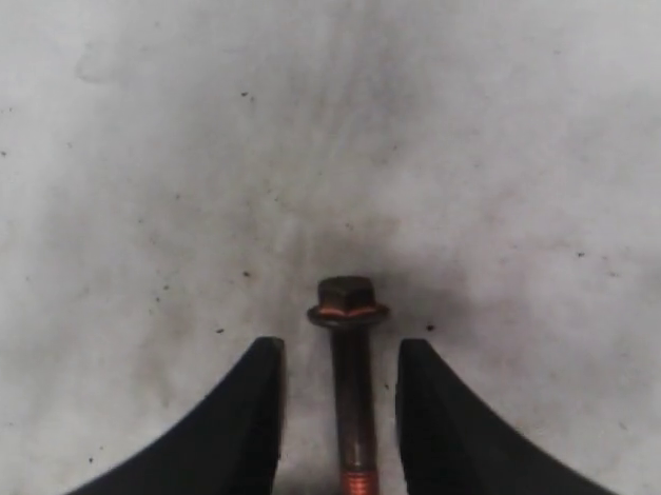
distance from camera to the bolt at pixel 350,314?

About 12.8 centimeters.

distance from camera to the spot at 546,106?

About 13.7 centimeters.

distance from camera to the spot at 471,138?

About 13.8 centimeters.

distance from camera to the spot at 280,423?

About 11.0 centimeters.

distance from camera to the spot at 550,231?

About 13.9 centimeters.

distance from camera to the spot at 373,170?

About 14.0 centimeters.

